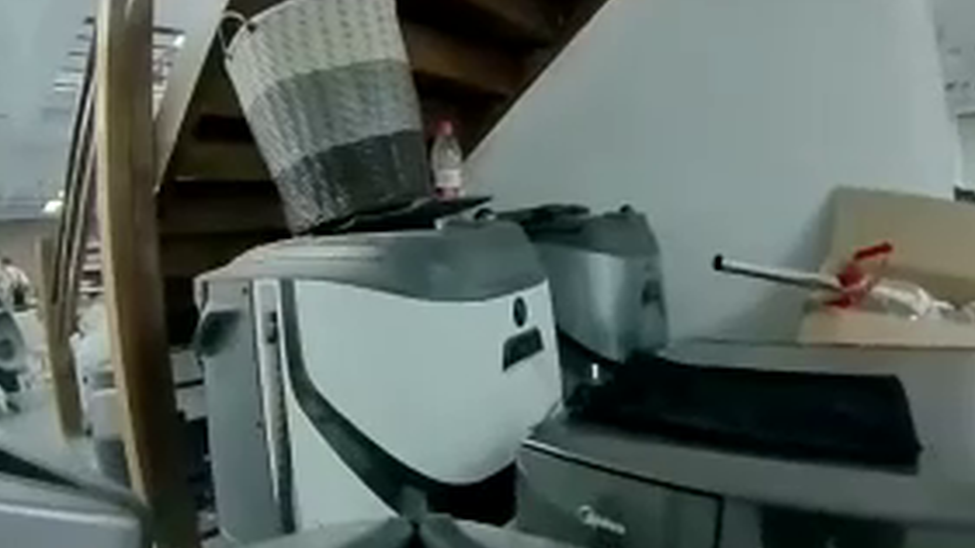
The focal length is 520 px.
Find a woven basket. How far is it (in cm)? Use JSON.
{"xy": [317, 67], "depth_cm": 92.8}
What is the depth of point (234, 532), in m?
1.039
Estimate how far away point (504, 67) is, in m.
1.949
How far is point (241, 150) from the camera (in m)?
1.680
